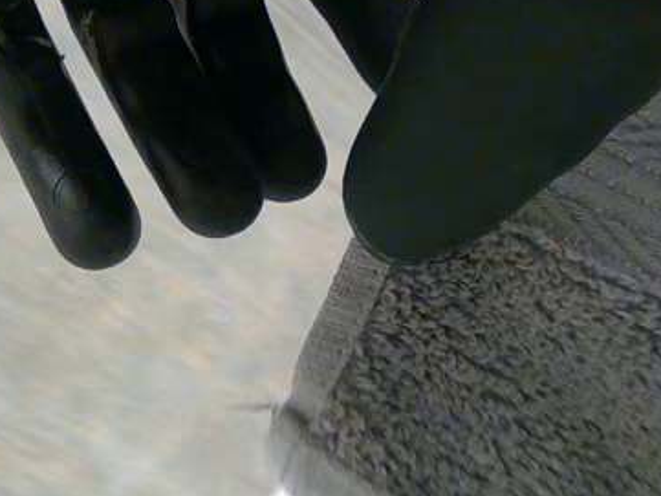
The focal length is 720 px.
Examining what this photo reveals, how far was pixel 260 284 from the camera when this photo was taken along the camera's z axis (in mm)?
669

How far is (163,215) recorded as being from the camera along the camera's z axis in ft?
2.08

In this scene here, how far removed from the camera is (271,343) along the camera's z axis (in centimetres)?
67.6

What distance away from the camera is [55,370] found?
61.1cm

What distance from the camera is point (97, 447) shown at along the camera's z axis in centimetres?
62.7

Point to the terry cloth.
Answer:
(628, 403)

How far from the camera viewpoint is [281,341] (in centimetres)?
67.8

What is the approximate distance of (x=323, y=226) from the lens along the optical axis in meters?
0.69
